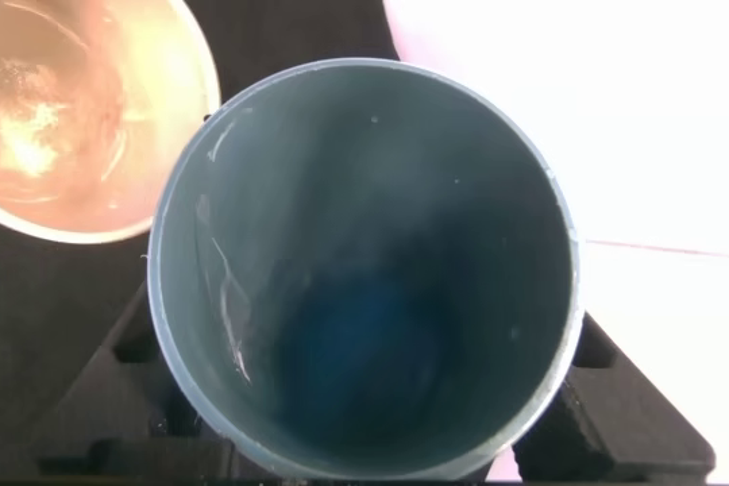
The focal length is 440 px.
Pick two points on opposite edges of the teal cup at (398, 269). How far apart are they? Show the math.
True span ≈ 7.1 cm
Opposite edges: (147, 269), (578, 269)
Apparent span = 578 − 147 = 431 px
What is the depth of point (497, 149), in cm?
8.4
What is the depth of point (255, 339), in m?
0.120
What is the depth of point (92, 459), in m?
0.065
